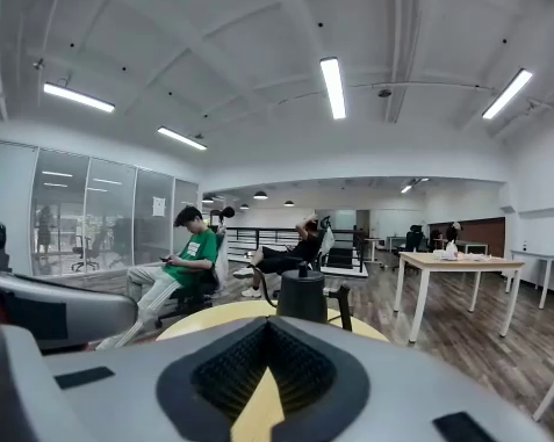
the depth at point [274, 84]?

3.00 meters

Which is at less depth: point [412, 217] or point [260, 95]?

Point [260, 95]

I'm checking: point [404, 320] further than 1 meter from the camera? (yes/no)

Yes

Straight-line distance, point [274, 84] to point [372, 144]?

2.49 meters

camera to point [208, 181] distance pls

5.61 meters

From the camera, how far is point [372, 144]?

3.67 meters

camera to point [387, 279] distance pls

3.39 meters

